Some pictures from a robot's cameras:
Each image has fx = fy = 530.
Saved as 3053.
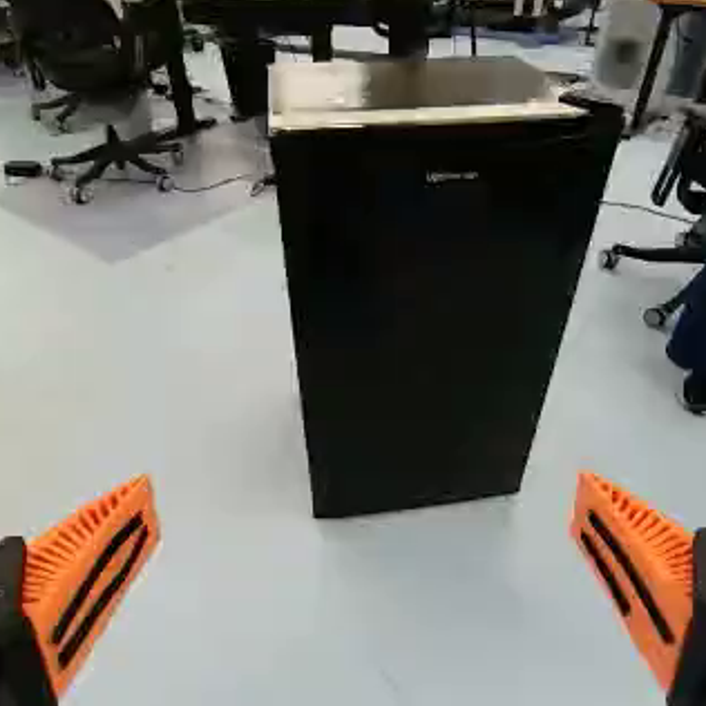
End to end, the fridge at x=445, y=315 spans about 0.84 m.
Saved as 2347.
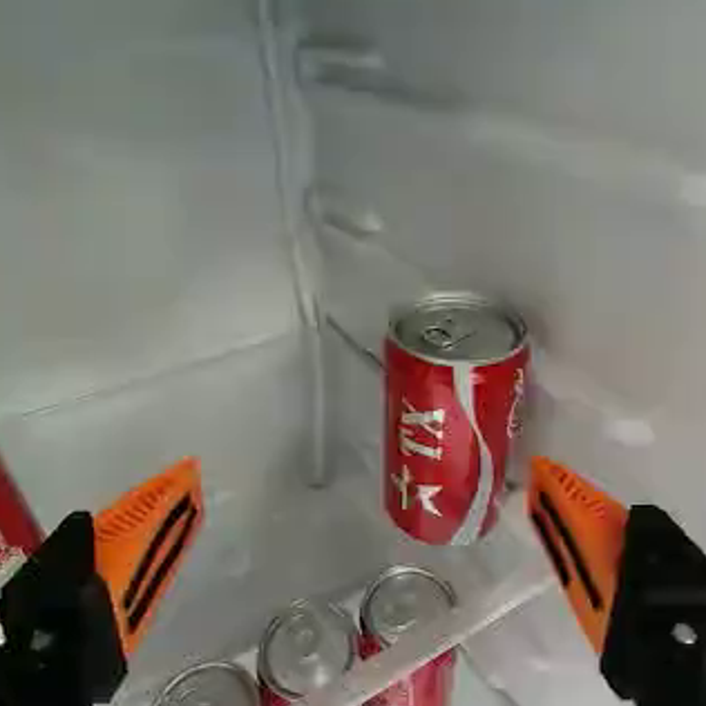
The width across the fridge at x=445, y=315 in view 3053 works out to 0.45 m.
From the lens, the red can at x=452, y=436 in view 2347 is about 0.20 m away.
